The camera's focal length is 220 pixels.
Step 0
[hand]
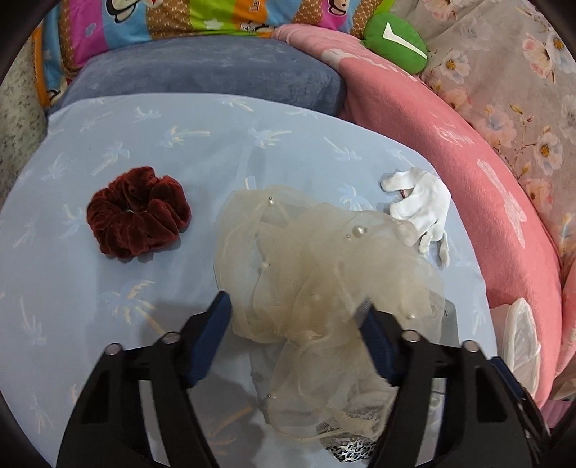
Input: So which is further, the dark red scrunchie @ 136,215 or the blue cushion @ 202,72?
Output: the blue cushion
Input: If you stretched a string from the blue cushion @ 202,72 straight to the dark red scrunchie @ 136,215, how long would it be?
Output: approx. 37.5 cm
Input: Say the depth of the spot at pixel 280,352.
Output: approx. 11.8 cm
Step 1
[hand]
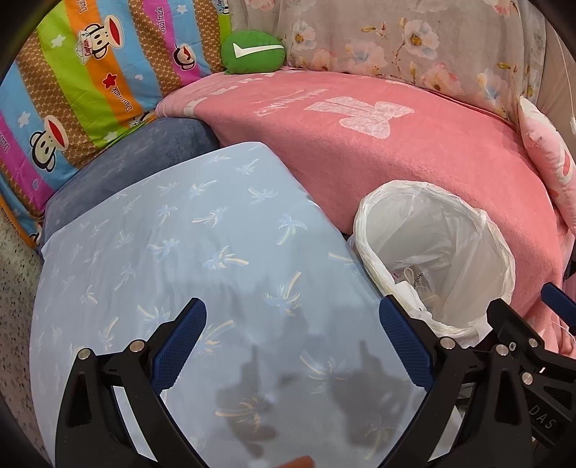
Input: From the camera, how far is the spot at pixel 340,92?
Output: approx. 56.4 cm
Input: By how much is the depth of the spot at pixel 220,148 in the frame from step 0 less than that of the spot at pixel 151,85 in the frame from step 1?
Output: 46.9 cm
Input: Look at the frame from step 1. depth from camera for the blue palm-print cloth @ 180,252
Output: approx. 27.2 cm
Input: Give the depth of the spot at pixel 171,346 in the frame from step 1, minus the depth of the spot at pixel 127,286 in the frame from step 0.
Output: -4.0 cm
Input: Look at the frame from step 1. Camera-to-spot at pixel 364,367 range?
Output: approx. 17.2 cm
